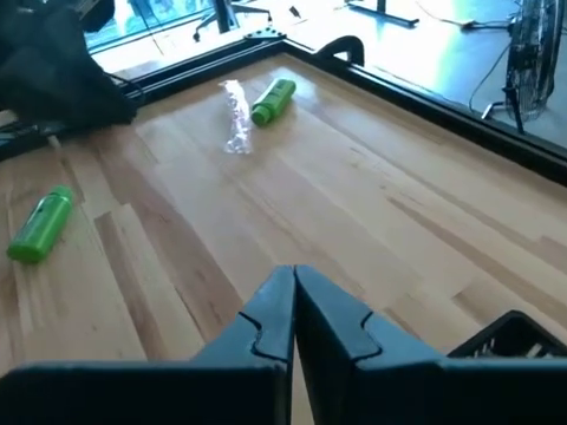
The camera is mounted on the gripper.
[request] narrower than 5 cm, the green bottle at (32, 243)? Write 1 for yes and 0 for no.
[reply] 1
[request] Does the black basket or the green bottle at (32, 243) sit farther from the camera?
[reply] The green bottle
